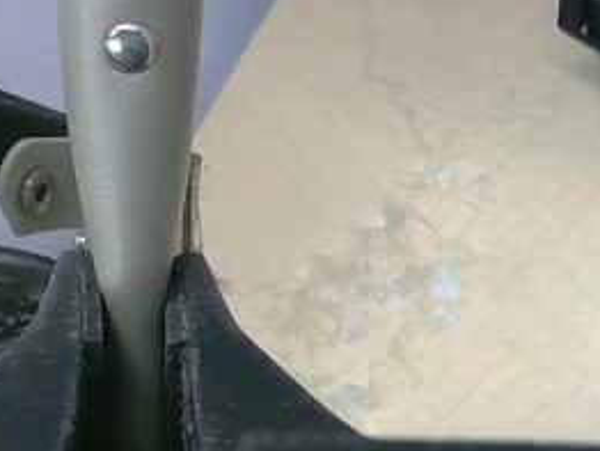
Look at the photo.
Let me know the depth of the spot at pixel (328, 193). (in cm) Approximately 53.9 cm
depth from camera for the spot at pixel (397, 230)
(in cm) Approximately 50.2 cm
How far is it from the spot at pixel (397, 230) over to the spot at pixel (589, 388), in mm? Approximately 130 mm
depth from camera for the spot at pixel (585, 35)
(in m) Approximately 0.432 m
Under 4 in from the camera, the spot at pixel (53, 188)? Nope
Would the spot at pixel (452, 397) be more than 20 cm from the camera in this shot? Yep
